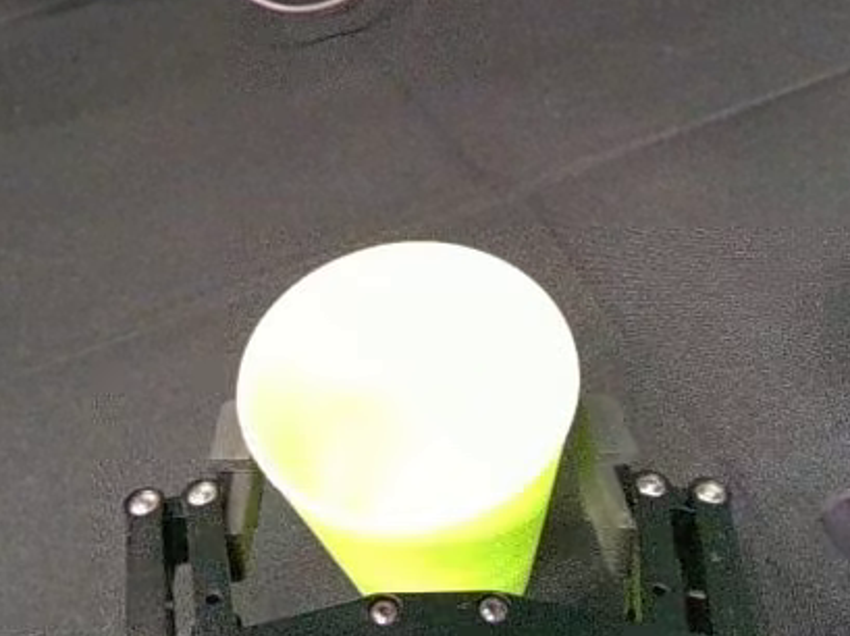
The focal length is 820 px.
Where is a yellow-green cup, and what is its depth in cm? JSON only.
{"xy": [410, 379], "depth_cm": 18.6}
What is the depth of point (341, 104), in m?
0.356
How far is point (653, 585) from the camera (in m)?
0.141
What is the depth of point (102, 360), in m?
0.272
